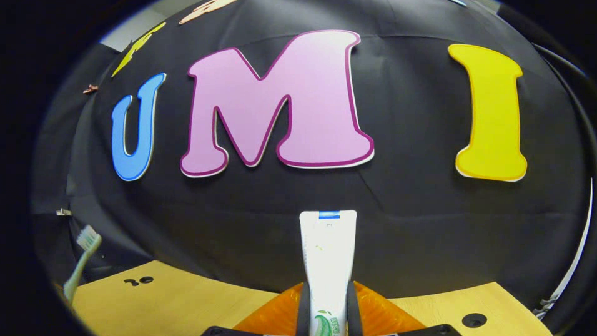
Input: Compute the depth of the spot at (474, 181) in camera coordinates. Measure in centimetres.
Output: 25.3 centimetres
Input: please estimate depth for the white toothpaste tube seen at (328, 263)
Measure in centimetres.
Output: 11.3 centimetres
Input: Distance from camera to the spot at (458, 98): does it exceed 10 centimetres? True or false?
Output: True
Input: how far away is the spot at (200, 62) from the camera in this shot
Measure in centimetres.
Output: 35.3 centimetres
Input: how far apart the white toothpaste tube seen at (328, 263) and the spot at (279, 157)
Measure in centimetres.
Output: 24.3 centimetres
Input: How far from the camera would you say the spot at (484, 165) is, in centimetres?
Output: 24.1 centimetres
